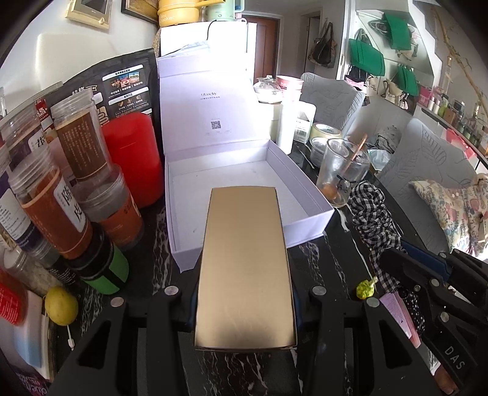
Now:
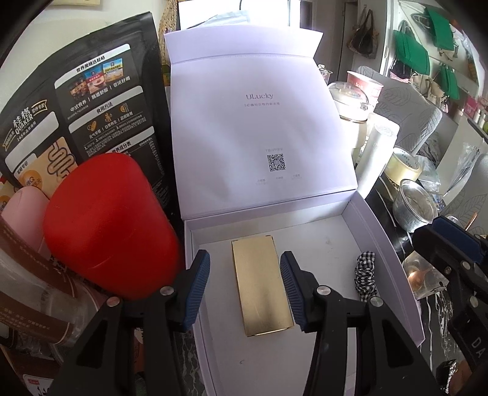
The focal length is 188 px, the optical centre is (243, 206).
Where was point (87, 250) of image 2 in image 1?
[125, 137]
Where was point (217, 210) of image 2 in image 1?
[183, 148]
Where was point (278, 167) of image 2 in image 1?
[216, 127]
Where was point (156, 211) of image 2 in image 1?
[154, 137]
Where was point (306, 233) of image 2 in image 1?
[239, 168]
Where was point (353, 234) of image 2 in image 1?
[273, 168]
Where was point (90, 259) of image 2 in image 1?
[125, 142]
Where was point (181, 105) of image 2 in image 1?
[165, 100]
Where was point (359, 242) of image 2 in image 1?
[277, 172]
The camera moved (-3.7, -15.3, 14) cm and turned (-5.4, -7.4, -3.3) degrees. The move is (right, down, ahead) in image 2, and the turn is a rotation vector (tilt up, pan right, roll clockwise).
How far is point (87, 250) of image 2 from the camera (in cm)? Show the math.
Same point in image 1: (125, 137)
Lens distortion: too large to triangulate
Depth ≈ 8.1 cm
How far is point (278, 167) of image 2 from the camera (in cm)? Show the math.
Same point in image 1: (216, 127)
Lens distortion: too large to triangulate
Depth ≈ 20.3 cm
